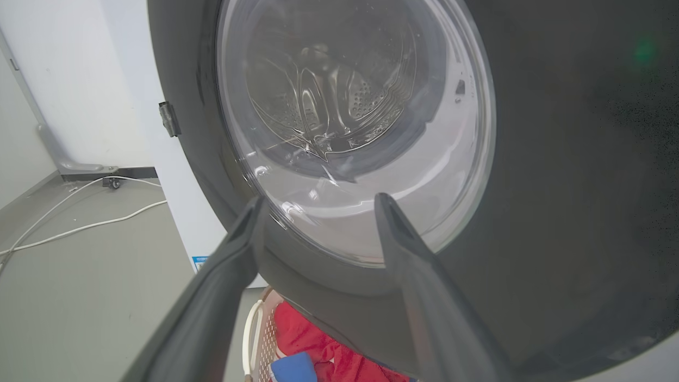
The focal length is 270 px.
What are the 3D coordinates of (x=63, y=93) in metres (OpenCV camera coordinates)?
(-0.941, -0.332, 0.839)

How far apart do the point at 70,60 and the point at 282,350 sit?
3.568 ft

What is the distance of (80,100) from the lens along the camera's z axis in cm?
85.9

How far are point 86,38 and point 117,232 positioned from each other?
24.13 inches

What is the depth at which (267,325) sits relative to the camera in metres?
0.47

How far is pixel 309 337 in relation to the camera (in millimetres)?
472

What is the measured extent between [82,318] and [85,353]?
0.10 meters

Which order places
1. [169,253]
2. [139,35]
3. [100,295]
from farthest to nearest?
1. [169,253]
2. [100,295]
3. [139,35]

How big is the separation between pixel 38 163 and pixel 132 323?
0.79m

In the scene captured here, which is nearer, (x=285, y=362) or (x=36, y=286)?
(x=285, y=362)

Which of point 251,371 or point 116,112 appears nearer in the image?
point 251,371

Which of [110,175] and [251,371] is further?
[110,175]

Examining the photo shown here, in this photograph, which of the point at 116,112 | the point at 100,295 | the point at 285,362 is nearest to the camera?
the point at 285,362

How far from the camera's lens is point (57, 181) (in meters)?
0.97

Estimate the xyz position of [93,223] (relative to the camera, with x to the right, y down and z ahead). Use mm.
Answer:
(-814, 107, 841)

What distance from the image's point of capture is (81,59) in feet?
2.59

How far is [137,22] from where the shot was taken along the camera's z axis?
12.14 inches

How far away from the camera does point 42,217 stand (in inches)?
33.38

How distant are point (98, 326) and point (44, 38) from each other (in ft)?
2.90

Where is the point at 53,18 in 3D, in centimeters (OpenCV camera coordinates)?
(-86.1, -51.9, 71.3)

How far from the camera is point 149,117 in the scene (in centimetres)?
37.4

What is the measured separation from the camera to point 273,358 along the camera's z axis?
452mm

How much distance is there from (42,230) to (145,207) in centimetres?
31.1
